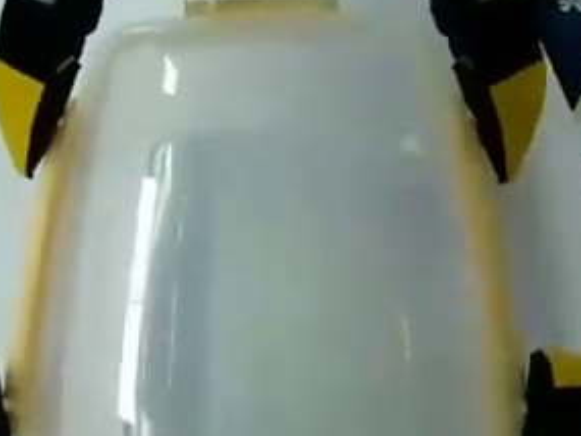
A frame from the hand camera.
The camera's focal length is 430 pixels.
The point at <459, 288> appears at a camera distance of 19.3 centimeters.
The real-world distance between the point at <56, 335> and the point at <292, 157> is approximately 14.8 centimeters.
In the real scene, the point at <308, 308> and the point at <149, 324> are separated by 7.2 centimeters, point to point.
